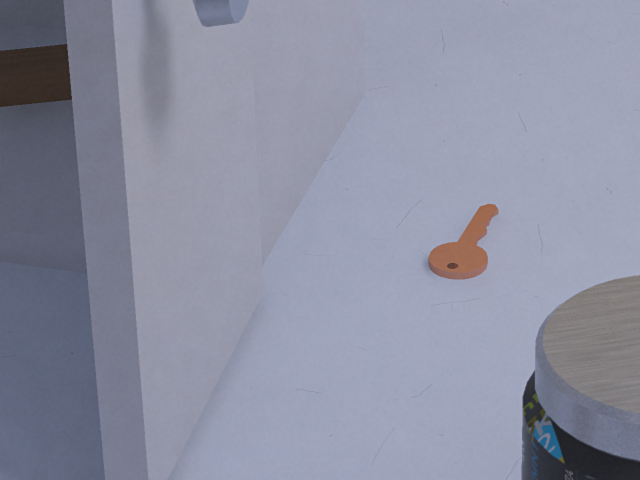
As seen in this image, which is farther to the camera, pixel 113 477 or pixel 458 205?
pixel 458 205

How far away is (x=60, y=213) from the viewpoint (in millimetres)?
945

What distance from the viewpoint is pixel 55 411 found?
0.862m

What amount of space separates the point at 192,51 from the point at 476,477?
0.159 m

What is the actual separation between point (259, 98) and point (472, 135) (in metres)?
0.133

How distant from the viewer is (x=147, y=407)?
2.606 feet

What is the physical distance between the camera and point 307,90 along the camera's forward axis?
0.964 meters

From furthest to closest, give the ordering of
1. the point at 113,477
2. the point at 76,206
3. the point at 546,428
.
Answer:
the point at 76,206 > the point at 113,477 > the point at 546,428

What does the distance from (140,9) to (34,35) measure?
32.8cm

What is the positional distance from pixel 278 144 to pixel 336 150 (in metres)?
0.073

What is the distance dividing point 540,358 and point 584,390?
0.065ft

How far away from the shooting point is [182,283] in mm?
817

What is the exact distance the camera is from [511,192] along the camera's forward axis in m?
0.975

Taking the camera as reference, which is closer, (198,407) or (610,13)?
(198,407)

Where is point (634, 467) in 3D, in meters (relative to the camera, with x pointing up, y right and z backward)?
(-0.058, 0.081, -0.678)

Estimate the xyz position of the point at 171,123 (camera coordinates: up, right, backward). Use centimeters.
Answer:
(3.5, -4.4, -78.7)

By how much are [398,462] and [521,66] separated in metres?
0.273

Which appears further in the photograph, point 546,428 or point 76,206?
point 76,206

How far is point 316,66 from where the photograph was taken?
97.1 cm

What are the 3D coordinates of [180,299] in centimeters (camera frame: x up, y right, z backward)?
(-1.8, -4.3, -81.6)

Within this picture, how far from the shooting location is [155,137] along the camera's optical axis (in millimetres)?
773

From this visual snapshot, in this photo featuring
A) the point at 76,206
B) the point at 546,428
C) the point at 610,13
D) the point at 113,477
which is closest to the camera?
the point at 546,428

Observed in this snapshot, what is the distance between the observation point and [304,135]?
967mm
